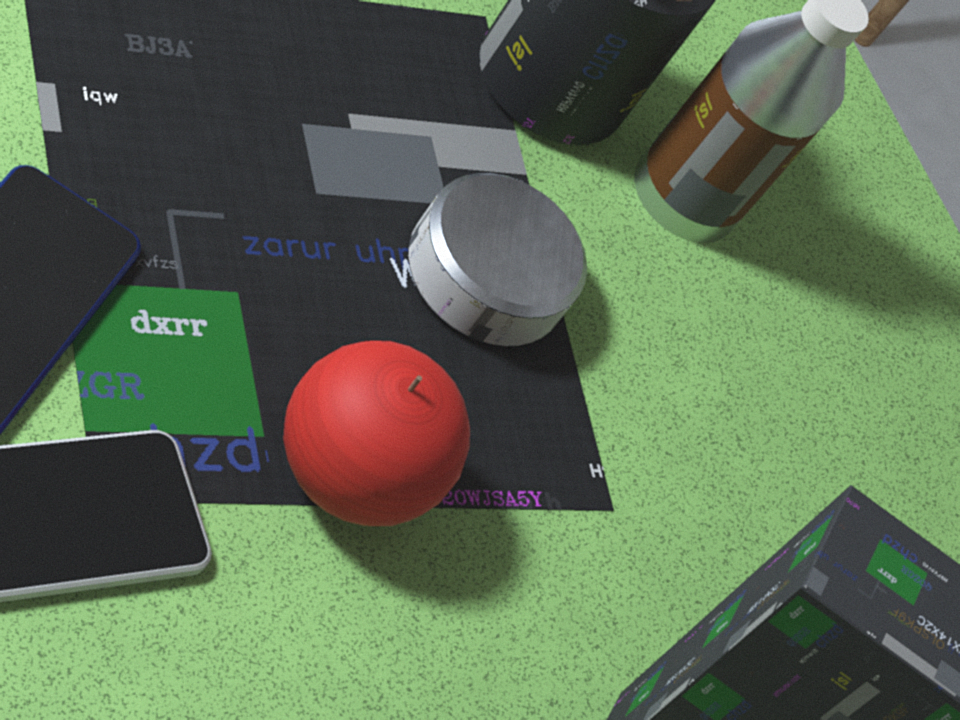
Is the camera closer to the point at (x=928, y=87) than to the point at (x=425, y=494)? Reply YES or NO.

NO.

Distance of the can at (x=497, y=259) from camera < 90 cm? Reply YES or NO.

NO.

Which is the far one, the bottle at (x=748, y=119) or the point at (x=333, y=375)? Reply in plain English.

Of the pair the bottle at (x=748, y=119) and the point at (x=333, y=375), the one farther out is the bottle at (x=748, y=119).

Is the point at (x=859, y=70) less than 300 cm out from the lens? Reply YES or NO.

YES.

